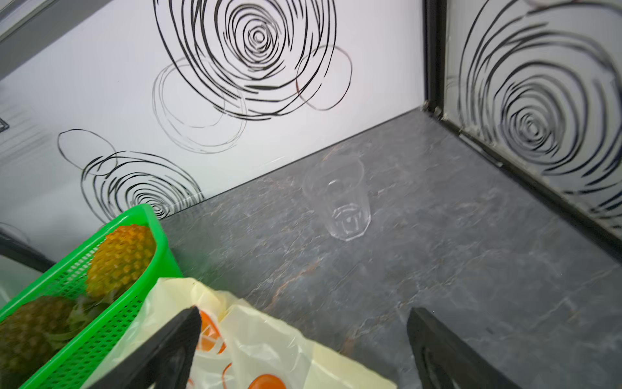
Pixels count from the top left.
- Find the distance between pixel 96,127 and the camera. (Unit: cm)
- roughly 48.6 centimetres
- Which is more close to camera, pixel 410,204 or pixel 361,130?
- pixel 410,204
- At what distance from the camera does pixel 200,104 appear in cm?
- roughly 47.6 centimetres
- depth from camera for pixel 480,28
(Unit: cm)
- roughly 32.9 centimetres
